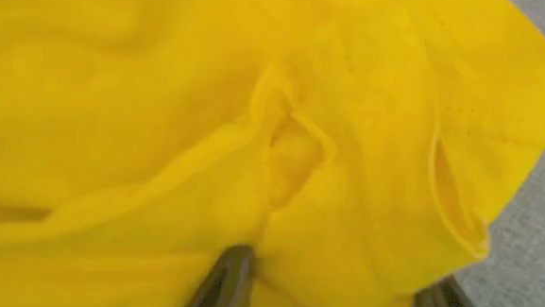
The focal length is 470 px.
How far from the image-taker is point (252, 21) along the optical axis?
11.1cm

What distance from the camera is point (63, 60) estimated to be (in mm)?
107

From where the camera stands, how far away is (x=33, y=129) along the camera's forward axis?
0.336ft

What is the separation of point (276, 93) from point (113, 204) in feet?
0.131

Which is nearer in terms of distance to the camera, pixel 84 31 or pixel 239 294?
pixel 239 294

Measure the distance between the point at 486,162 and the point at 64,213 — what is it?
8.8cm

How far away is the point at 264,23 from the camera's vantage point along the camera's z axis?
111mm

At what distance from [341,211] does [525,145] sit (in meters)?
0.043

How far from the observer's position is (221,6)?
0.368 ft

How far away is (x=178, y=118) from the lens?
4.14 inches

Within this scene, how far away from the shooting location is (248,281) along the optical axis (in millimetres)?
95

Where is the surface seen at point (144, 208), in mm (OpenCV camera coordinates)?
(-25, 11, 94)

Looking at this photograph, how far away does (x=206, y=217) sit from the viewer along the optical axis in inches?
3.76

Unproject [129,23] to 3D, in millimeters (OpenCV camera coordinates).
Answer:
(-31, -28, 110)

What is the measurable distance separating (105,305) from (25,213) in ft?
0.082

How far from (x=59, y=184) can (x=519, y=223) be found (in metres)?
0.096

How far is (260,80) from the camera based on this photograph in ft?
0.339

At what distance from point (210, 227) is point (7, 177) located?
4.3cm

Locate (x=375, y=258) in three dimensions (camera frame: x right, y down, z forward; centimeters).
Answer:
(2.0, 2.0, 8.5)
